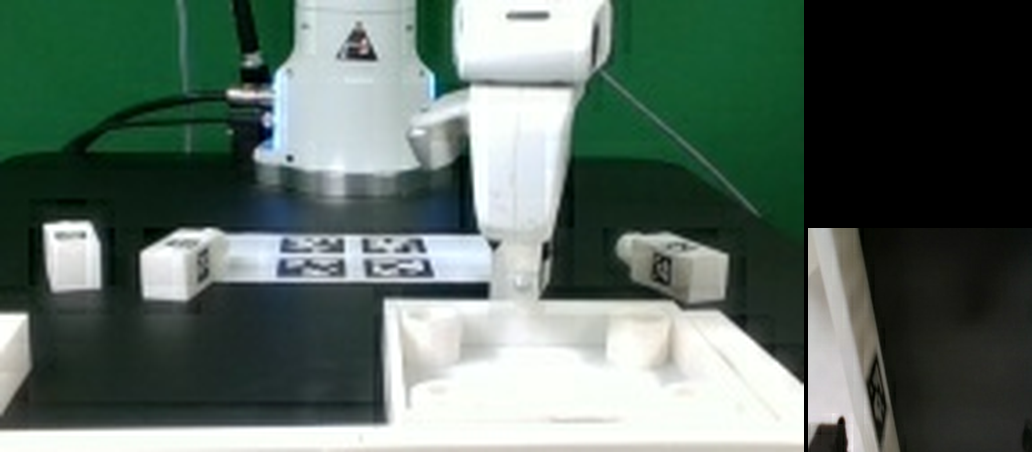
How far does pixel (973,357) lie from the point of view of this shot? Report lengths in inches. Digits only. 4.7
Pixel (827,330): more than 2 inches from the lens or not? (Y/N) Y
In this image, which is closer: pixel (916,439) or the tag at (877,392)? tag at (877,392)
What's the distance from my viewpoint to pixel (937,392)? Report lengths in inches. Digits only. 4.8
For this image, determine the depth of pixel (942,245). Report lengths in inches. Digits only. 4.1
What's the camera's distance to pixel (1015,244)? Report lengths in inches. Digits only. 4.1
